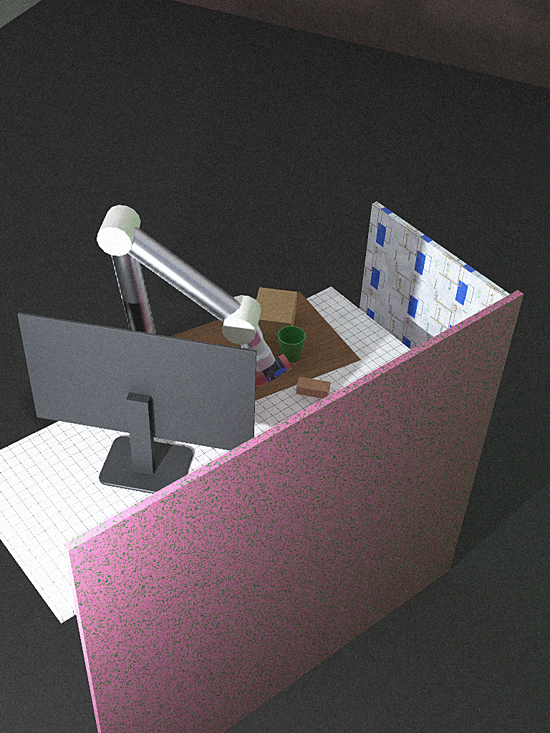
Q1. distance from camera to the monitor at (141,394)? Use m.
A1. around 2.5 m

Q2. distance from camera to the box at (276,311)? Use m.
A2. around 3.0 m

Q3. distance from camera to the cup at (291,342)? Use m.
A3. around 3.0 m

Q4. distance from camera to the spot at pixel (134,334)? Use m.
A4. around 2.3 m

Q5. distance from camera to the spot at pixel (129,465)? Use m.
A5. around 2.7 m

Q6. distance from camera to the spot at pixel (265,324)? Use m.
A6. around 3.0 m

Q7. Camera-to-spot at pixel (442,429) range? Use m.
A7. around 2.7 m

